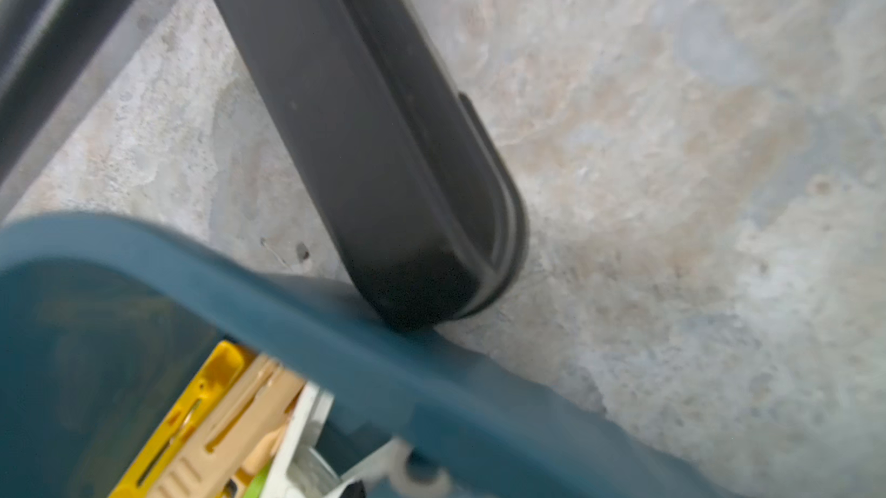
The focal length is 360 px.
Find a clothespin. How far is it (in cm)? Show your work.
Location: (258, 399)
Endpoints: (198, 429), (240, 464)
Size in the image = √((240 − 198)² + (464 − 429)²) = 55 px
True size ≈ 1.4 cm
Distance = focal length × true size ÷ size in the image = 360 × 1.4 ÷ 55 = 9.2 cm
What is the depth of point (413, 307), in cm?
6.3
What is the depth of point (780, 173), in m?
0.078
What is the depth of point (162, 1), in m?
0.120
